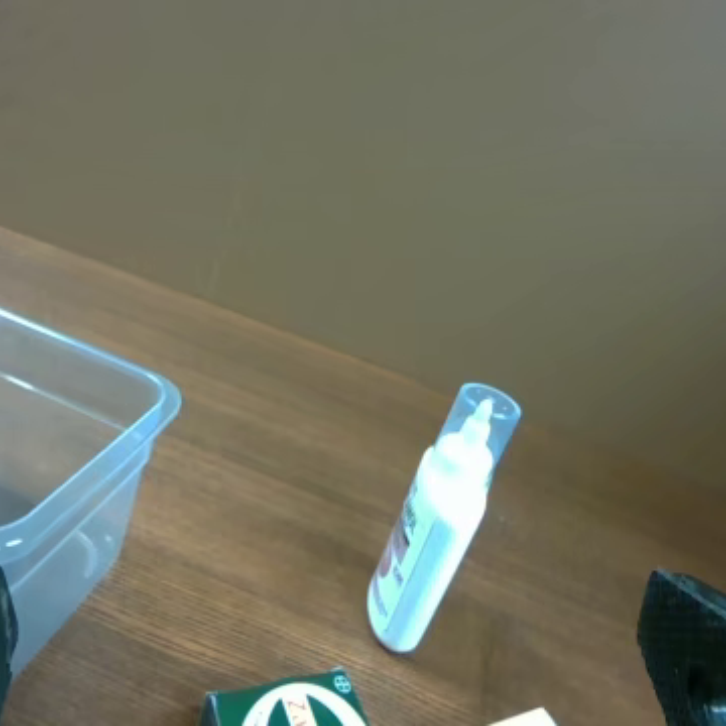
How far away along the pointing direction is the white label at [416, 523] from the gripper fingertips?
A: 337 mm
B: 636 mm
C: 179 mm
D: 95 mm
C: 179 mm
Estimate how far the white label at [416, 523] sits to the left or right of the gripper tips.
A: 33 mm to the left
B: 33 mm to the right
B: 33 mm to the right
